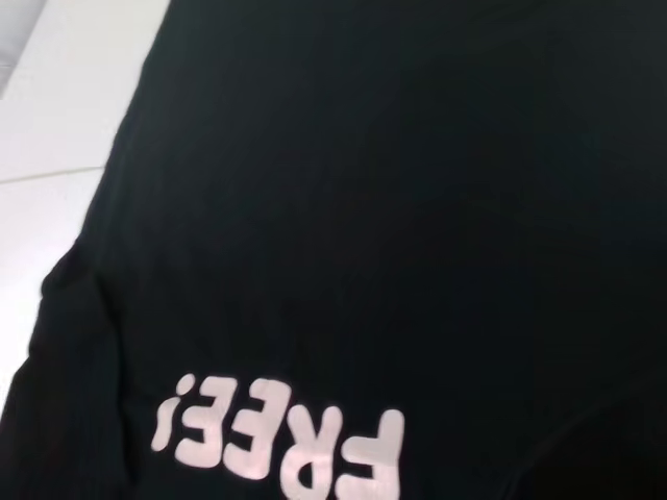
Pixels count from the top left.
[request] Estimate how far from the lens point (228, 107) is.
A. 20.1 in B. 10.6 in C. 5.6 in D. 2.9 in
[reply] A.
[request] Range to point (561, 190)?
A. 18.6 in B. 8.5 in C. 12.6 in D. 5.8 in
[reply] C.
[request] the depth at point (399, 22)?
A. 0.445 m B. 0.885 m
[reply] A.
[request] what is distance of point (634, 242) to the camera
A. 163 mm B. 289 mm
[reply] B.
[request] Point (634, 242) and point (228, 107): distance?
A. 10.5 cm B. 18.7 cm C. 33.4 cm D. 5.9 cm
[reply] C.
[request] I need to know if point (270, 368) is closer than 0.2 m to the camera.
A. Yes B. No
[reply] B.
